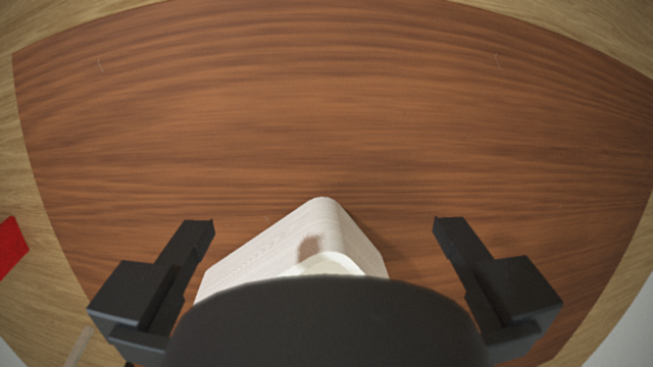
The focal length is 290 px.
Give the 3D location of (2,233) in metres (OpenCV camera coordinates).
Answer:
(-1.995, 0.311, 0.986)

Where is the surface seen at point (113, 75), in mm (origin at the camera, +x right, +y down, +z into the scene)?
(-188, -95, 200)

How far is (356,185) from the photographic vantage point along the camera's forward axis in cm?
26.1

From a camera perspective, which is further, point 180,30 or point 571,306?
point 571,306

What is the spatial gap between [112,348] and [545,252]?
8.900ft

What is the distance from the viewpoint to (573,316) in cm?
43.5

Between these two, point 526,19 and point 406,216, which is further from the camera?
point 526,19

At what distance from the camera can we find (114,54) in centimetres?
19.2

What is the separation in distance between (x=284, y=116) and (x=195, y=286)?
0.223 m

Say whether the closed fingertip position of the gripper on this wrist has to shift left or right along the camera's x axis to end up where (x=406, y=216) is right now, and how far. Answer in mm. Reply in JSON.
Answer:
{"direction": "right", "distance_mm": 80}

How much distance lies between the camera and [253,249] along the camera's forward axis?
0.849 feet

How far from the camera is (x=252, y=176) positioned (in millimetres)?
251

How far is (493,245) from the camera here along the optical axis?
0.308 metres

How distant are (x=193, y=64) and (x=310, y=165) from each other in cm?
13.1

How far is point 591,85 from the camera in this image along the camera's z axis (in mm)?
228

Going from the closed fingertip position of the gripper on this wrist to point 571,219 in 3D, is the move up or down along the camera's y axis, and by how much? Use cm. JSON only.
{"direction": "down", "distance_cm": 3.0}

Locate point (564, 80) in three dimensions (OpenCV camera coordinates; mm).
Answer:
(253, -110, 226)

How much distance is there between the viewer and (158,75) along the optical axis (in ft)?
0.677

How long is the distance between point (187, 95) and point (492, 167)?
0.956ft

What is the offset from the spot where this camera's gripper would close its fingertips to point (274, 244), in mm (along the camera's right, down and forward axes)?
(-42, 31, 105)

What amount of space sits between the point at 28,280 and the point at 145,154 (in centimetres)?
255.7

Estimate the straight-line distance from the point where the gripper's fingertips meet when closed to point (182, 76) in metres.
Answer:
0.175

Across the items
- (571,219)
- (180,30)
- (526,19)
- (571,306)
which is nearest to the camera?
(180,30)

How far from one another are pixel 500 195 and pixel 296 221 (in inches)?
8.51

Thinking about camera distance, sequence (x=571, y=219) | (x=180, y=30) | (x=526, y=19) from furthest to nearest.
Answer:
1. (x=526, y=19)
2. (x=571, y=219)
3. (x=180, y=30)

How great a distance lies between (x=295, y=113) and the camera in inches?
9.07

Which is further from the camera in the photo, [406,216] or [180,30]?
[406,216]
